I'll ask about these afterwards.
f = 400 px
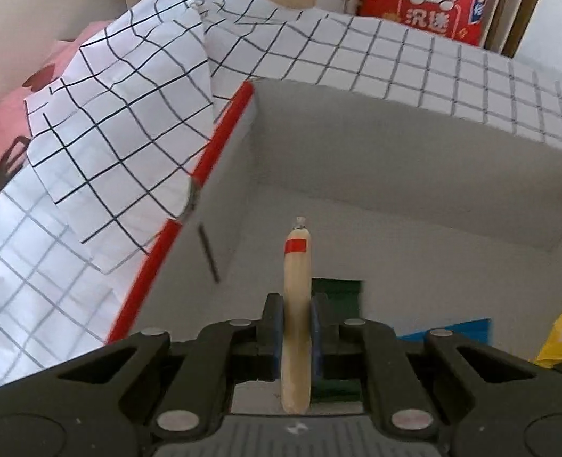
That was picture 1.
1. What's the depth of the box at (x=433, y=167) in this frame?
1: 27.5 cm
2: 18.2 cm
1: 27.5 cm
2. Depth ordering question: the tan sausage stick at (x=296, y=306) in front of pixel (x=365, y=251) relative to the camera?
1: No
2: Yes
2: Yes
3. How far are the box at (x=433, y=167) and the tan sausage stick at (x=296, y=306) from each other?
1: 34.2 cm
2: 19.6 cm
2: 19.6 cm
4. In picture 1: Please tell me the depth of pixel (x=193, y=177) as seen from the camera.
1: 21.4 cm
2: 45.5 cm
1: 21.4 cm
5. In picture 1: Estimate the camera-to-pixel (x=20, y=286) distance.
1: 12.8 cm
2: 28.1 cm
2: 28.1 cm
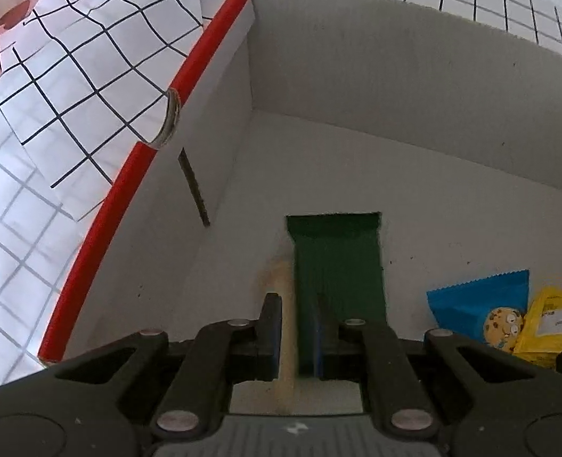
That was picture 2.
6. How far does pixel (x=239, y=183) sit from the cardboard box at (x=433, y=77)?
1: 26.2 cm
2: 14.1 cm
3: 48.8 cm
2: 14.1 cm
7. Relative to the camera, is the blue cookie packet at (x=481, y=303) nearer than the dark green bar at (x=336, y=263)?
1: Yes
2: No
1: Yes
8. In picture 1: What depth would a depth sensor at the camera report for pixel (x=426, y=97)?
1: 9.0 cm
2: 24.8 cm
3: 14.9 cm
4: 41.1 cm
4: 41.1 cm
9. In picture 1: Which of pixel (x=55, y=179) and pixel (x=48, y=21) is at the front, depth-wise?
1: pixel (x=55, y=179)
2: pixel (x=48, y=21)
1: pixel (x=55, y=179)
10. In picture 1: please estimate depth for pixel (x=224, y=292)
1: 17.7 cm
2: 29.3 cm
2: 29.3 cm
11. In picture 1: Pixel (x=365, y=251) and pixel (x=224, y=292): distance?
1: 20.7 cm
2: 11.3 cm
2: 11.3 cm
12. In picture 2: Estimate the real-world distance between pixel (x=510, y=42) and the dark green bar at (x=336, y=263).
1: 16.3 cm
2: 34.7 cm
1: 16.3 cm
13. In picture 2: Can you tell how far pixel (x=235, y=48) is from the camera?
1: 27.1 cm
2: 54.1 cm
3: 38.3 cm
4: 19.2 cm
4: 19.2 cm
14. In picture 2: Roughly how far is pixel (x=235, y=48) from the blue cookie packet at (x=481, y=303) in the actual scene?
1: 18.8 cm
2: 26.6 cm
1: 18.8 cm
